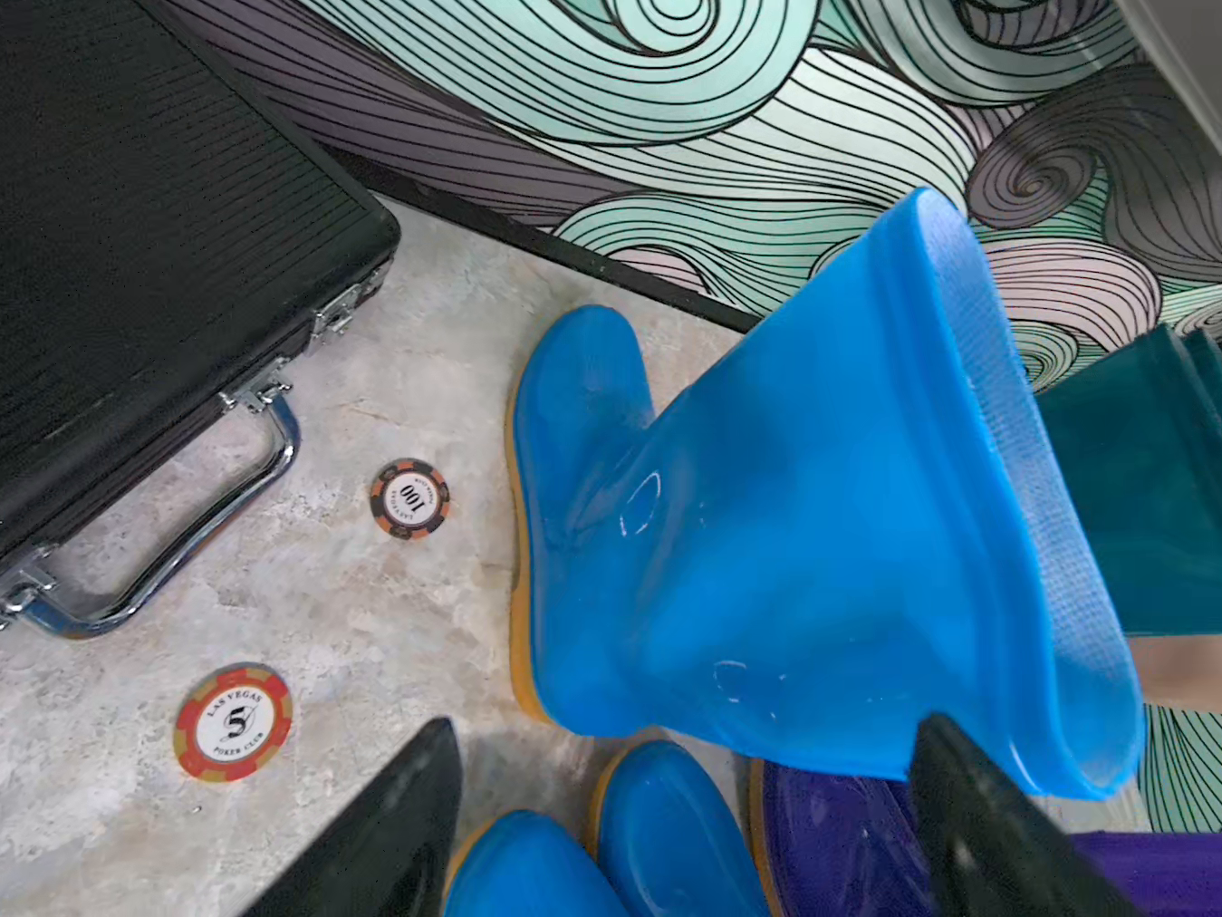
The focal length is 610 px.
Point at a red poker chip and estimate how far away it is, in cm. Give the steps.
Pixel: (237, 714)
Opposite edges: (200, 684), (265, 762)
Span in pixels = √((265 - 200)² + (762 - 684)²) = 102 px
True span ≈ 4.0 cm
Distance = focal length × true span / span in pixels = 610 × 4.0 / 102 = 23.9 cm
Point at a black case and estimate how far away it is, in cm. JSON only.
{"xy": [98, 238], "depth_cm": 23.8}
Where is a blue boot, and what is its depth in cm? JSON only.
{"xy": [804, 564], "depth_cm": 18.6}
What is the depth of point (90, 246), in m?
0.23
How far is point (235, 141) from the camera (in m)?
0.28
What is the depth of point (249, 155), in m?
0.29
